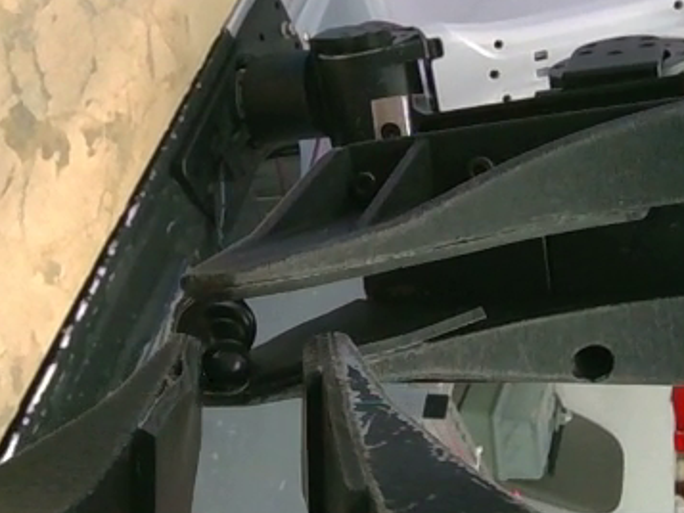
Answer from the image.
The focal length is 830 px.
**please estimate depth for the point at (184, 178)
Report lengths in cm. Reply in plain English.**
The point at (184, 178) has a depth from the camera of 52.0 centimetres.

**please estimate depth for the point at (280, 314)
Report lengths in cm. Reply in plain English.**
In camera coordinates, the point at (280, 314) has a depth of 61.6 centimetres.

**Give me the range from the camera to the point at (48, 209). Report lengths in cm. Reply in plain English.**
The camera is separated from the point at (48, 209) by 42.2 centimetres.

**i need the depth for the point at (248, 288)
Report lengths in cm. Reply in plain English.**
The point at (248, 288) is at a depth of 15.0 centimetres.

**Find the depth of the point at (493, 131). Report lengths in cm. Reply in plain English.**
The point at (493, 131) has a depth from the camera of 19.4 centimetres.

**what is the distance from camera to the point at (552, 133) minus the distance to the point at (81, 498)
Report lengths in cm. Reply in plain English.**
The additional distance from the camera to the point at (552, 133), beyond the point at (81, 498), is 11.5 centimetres.

